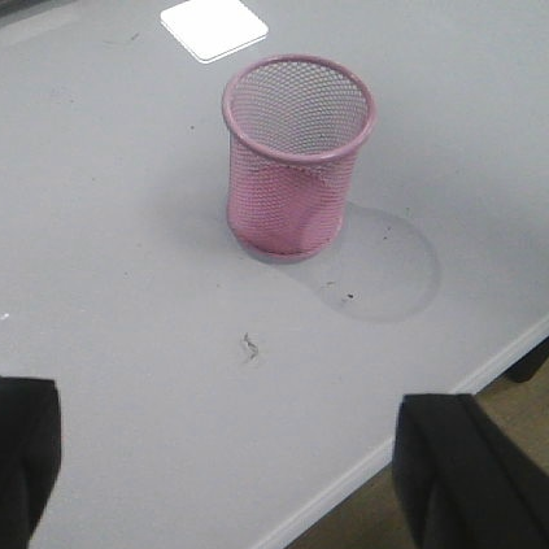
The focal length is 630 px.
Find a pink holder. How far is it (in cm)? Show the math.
Position in the image: (299, 113)
Opposite edges: (298, 55), (298, 258)
Span in the image = 258 - 55 = 203 px
Real span ≈ 12.8 cm
Depth = focal length × real span / span in the image = 630 × 12.8 / 203 = 39.7 cm
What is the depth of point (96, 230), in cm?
43.9
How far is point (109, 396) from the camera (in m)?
0.37
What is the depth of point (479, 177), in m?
0.48
